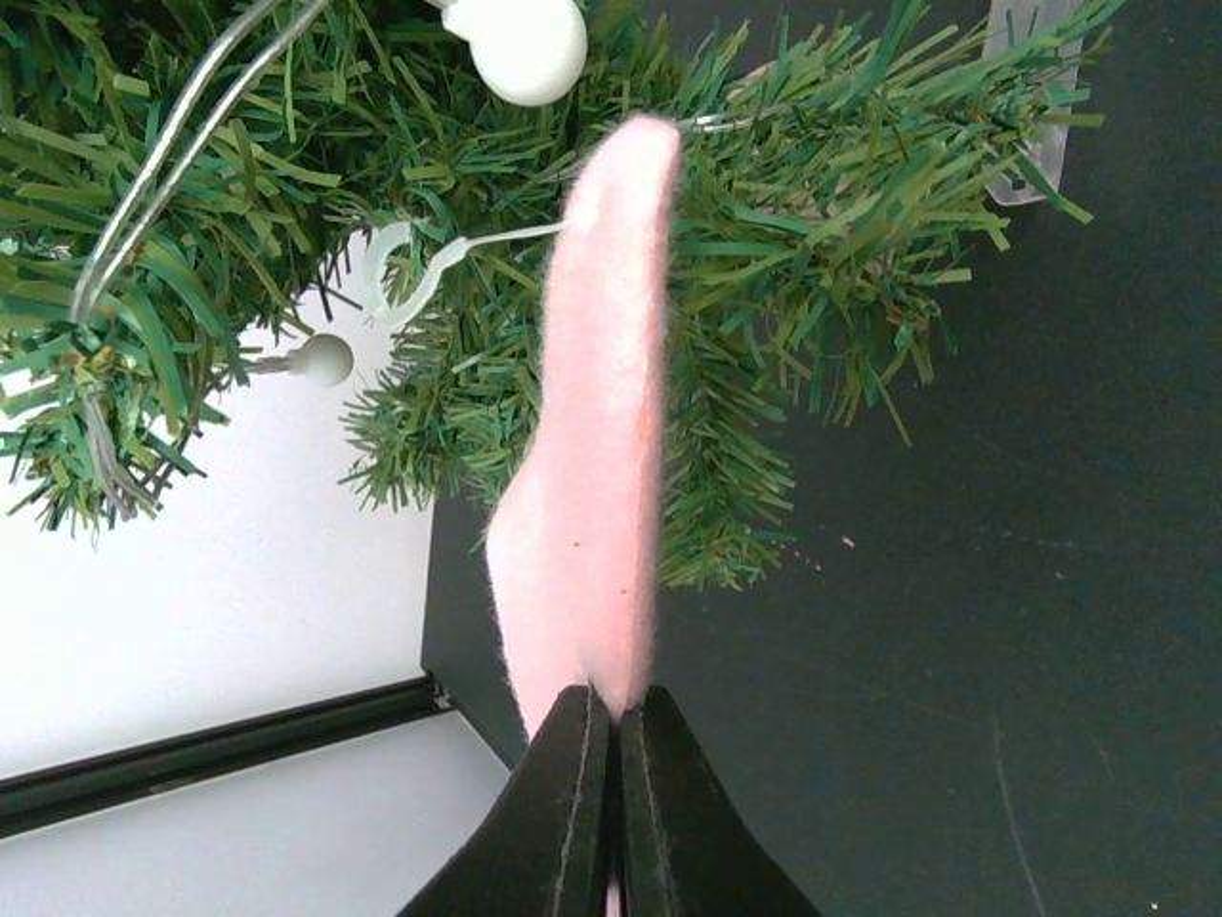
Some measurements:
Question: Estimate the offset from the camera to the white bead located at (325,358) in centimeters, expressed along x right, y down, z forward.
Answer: [-8.2, -3.0, 21.1]

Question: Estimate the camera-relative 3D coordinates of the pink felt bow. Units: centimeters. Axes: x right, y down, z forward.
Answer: [-0.5, 0.7, 9.1]

